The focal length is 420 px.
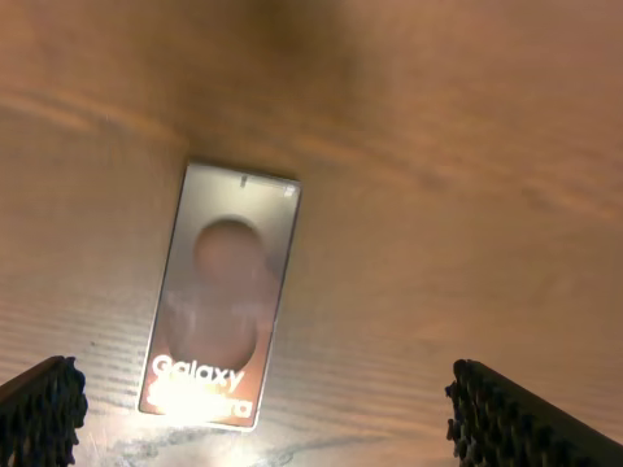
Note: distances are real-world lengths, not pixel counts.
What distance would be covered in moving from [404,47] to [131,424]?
0.314 metres

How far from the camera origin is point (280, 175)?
0.282 meters

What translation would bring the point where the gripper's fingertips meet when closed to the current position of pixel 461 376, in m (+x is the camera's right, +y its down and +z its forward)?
(0.042, -0.002, 0.002)

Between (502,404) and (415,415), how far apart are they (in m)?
0.254

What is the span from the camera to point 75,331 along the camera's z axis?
0.826ft

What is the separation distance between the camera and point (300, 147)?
28.4cm

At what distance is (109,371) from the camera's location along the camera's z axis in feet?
0.844

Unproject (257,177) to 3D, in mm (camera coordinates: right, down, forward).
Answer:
(-36, -37, 275)

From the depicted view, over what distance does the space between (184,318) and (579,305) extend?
0.295m

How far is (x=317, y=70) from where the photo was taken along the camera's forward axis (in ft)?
0.938

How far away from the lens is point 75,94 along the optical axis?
249mm

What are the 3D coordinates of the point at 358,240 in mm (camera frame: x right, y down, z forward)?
(32, 5, 296)

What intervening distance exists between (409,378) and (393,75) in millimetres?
214

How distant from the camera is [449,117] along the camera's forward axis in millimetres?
310

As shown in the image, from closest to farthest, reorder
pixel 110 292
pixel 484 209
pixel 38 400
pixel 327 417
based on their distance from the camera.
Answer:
pixel 38 400 < pixel 110 292 < pixel 327 417 < pixel 484 209

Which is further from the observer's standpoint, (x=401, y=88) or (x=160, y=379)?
(x=401, y=88)

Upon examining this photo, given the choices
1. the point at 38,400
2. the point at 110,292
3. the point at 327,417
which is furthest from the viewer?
the point at 327,417

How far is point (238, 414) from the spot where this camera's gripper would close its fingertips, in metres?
0.196

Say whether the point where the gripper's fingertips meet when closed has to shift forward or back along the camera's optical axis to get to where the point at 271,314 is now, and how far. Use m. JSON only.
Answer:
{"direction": "forward", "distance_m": 0.181}

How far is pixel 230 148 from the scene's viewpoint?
0.273 metres

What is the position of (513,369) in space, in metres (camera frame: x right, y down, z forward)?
(0.150, 0.101, 0.327)

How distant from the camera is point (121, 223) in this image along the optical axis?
0.844ft

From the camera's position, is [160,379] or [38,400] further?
[160,379]

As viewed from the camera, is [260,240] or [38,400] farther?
[260,240]

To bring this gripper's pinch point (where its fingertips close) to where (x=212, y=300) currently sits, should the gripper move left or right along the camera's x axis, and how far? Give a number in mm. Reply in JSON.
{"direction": "left", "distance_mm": 54}

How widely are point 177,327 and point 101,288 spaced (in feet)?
0.176

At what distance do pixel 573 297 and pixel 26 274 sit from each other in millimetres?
386
